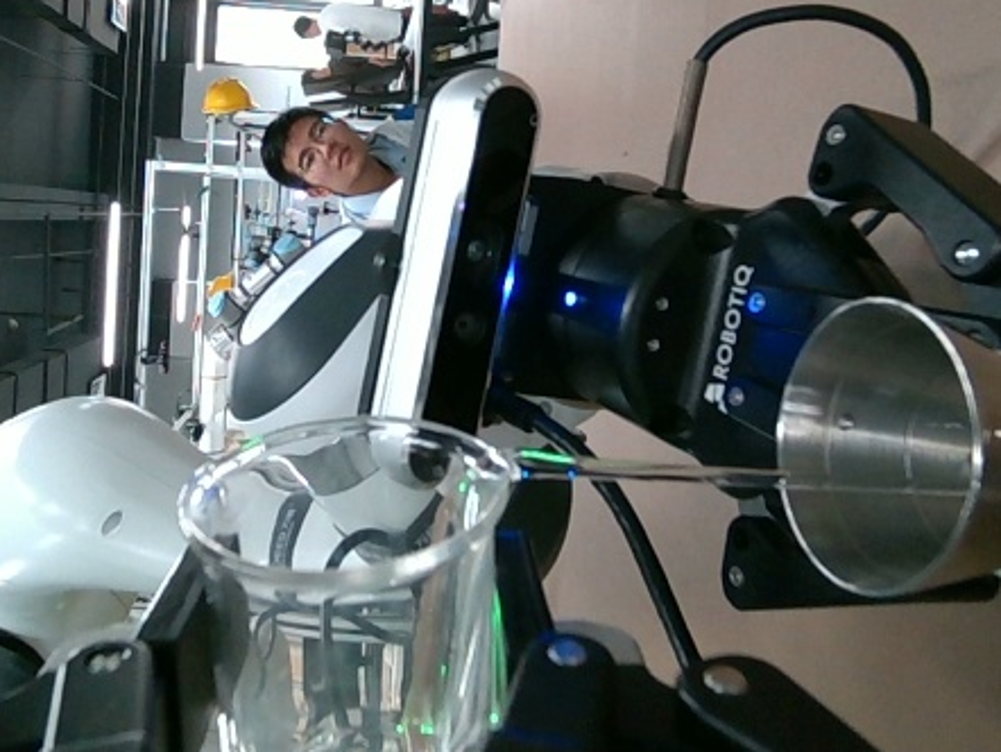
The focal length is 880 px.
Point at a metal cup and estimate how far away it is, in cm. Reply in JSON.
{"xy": [945, 463], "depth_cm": 15.2}
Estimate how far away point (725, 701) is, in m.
0.103
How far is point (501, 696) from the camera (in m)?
0.145
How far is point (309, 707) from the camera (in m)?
0.129
